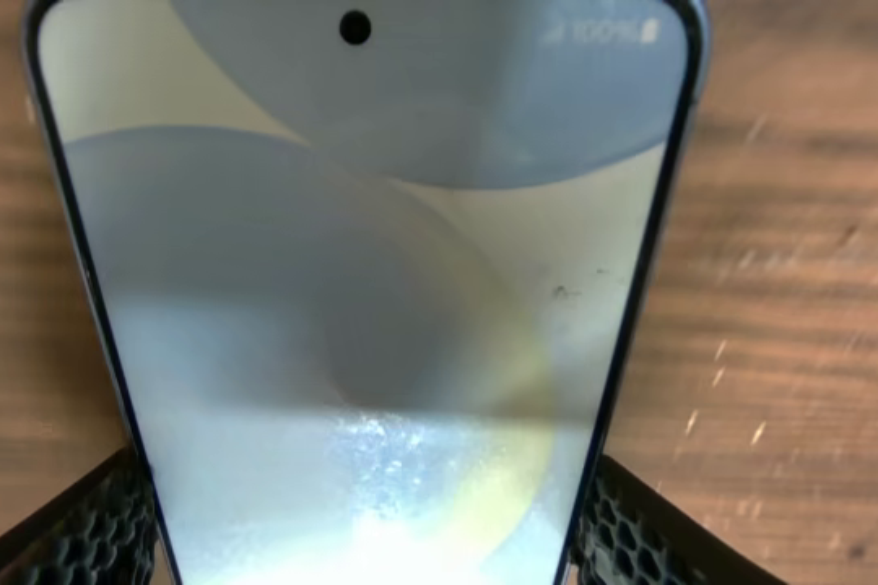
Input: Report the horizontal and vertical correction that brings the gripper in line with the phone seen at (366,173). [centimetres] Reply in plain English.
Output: Correction is 0.0 centimeters to the left and 5.7 centimeters up.
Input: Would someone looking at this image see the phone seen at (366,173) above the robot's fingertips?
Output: Yes.
